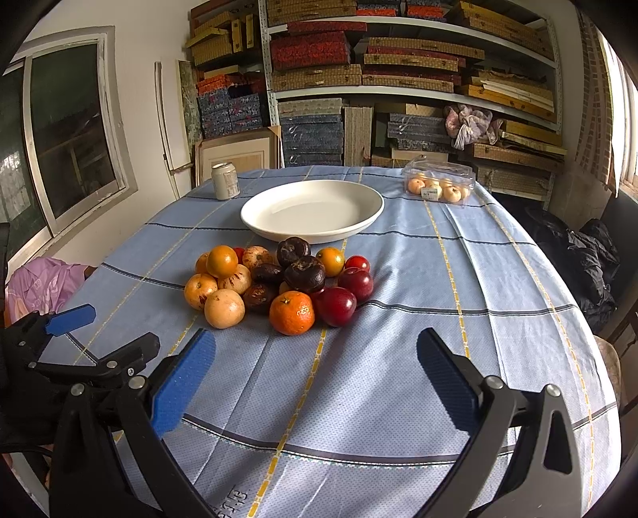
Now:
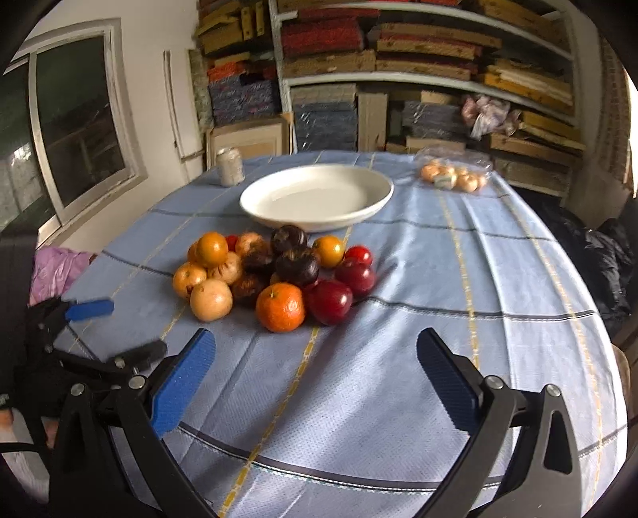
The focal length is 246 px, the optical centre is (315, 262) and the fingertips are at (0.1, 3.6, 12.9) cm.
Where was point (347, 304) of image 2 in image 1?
[352, 307]
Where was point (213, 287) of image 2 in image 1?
[227, 296]
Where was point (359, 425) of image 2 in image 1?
[371, 410]
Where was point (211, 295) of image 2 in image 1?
[225, 304]
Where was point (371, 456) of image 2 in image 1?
[385, 436]
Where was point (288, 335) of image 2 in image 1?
[300, 337]
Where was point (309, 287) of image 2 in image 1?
[316, 293]
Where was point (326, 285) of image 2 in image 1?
[332, 291]
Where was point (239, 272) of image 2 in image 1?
[248, 282]
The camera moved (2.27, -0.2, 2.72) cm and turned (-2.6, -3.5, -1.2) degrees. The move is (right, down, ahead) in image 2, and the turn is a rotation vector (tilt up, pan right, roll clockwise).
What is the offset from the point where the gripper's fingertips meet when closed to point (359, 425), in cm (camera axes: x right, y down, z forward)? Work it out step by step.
In image 1: (371, 410)
Lens distortion: too large to triangulate
Estimated depth ≈ 14.6 cm
Right of the camera ≈ 3.2 cm
Down from the camera ≈ 11.7 cm
Offset = (right, down, depth) - fingertips = (3.2, 11.7, 14.6) - (0.1, 3.6, 12.9) = (3.1, 8.1, 1.7) cm
Between the fingers? no
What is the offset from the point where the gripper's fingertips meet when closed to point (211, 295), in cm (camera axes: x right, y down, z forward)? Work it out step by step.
In image 1: (225, 304)
Lens distortion: too large to triangulate
Estimated depth ≈ 22.2 cm
Right of the camera ≈ -10.1 cm
Down from the camera ≈ 3.2 cm
Offset = (right, down, depth) - fingertips = (-10.1, 3.2, 22.2) - (0.1, 3.6, 12.9) = (-10.2, -0.4, 9.3) cm
Between the fingers? no
